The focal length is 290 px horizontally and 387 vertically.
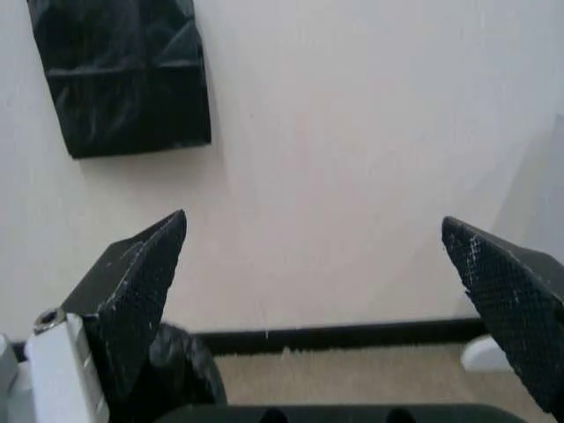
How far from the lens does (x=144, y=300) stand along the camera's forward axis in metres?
0.083

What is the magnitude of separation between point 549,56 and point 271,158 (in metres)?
0.538

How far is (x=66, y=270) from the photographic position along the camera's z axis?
0.679 m

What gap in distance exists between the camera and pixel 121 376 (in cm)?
7.2

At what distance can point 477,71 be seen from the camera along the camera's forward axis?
0.539m

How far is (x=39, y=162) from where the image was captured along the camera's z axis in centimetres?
60.9

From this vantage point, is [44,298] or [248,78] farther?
[44,298]

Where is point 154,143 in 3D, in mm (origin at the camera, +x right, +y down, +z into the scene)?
(-236, -98, 543)

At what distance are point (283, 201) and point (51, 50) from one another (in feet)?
1.591

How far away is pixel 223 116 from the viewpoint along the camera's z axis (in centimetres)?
57.5

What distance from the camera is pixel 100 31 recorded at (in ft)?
1.665

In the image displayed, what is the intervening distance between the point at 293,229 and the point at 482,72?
433 millimetres

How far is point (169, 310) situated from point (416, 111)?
2.135ft

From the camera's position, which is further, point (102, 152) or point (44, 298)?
point (44, 298)

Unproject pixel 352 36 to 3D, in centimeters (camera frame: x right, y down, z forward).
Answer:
(13.5, -24.4, 53.0)

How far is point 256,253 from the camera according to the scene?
25.81 inches

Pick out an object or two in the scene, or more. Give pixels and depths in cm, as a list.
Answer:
- bag (186,374): 34.0 cm
